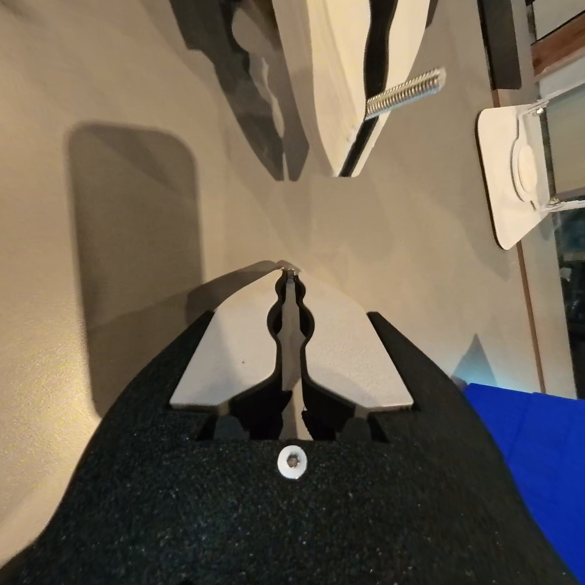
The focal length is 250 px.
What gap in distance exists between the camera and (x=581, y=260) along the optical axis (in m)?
2.439

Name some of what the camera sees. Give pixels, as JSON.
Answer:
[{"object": "small nut", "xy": [290, 270]}]

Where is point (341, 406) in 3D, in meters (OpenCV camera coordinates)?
(0.013, 0.030, 0.065)

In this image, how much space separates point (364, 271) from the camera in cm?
18.5

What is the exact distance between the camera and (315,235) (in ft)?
0.530

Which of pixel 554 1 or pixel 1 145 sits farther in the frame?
pixel 554 1

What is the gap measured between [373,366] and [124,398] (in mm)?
69

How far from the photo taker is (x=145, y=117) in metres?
0.112

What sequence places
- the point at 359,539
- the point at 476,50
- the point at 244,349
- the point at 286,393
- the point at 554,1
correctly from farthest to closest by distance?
the point at 554,1
the point at 476,50
the point at 286,393
the point at 244,349
the point at 359,539

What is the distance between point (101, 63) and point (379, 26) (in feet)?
0.367

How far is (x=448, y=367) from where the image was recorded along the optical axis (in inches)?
9.70

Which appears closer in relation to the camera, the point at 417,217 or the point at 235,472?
the point at 235,472

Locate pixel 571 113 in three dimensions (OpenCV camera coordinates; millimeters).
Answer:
(2735, -1754, 2409)

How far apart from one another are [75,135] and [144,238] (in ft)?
0.150

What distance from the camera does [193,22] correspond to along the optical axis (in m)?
0.123

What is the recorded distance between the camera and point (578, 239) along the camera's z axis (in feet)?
9.511

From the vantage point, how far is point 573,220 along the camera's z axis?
287.8 centimetres

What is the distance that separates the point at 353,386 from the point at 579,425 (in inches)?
9.40
